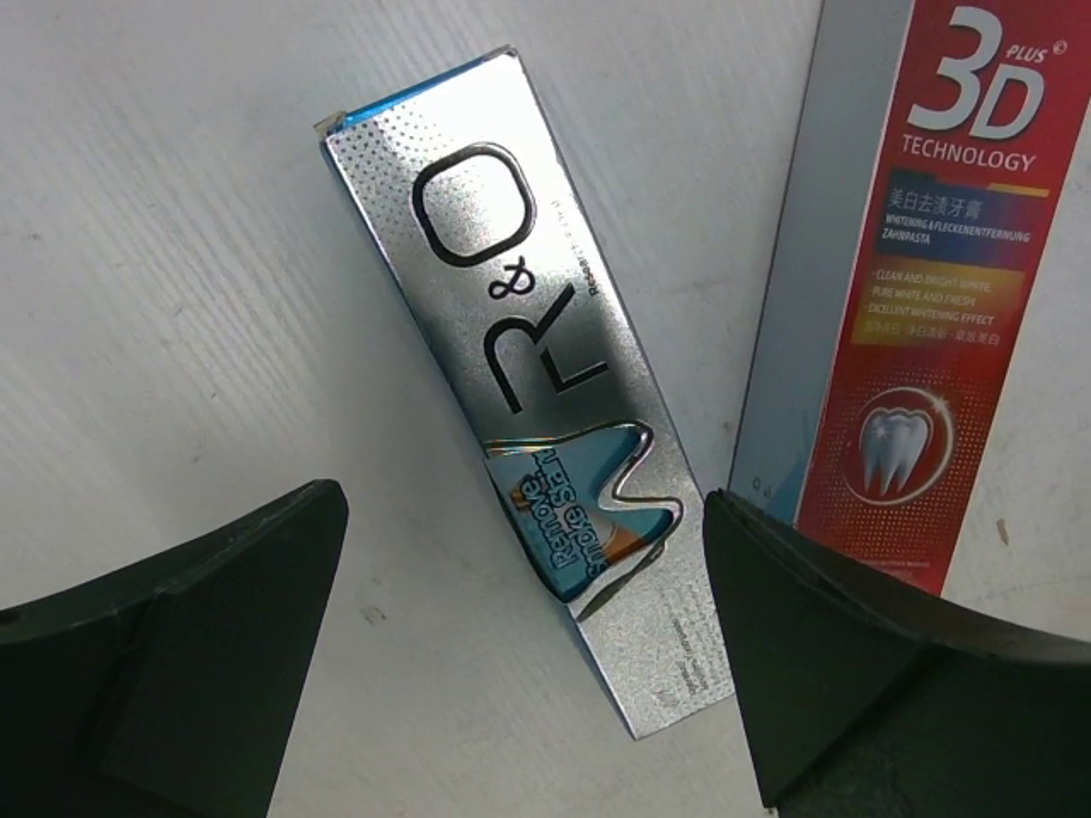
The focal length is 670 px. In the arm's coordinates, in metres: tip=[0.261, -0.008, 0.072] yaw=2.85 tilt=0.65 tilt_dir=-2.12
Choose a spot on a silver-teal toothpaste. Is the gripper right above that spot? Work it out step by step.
Silver-teal toothpaste: at (546, 426)
Where the gripper would land: (507, 464)
Offset right in the image ≈ 0.009 m
Offset up in the image ≈ 0.010 m
Image right, in the arm's axes = (cos(yaw), sin(yaw)) = (cos(2.85), sin(2.85)) = (-0.958, 0.287)
Image up, in the arm's axes = (-sin(yaw), cos(yaw)) = (-0.287, -0.958)
Move = offset right × image right + offset up × image up = 0.009 × (-0.958, 0.287) + 0.010 × (-0.287, -0.958) = (-0.011, -0.007) m
Target = tip + move = (0.261, -0.008) + (-0.011, -0.007) = (0.250, -0.015) m
Distance to move = √((-0.011)² + (-0.007)²) = 0.013 m
Lined up (within 0.02 m)? 0.013 < 0.02, so yes
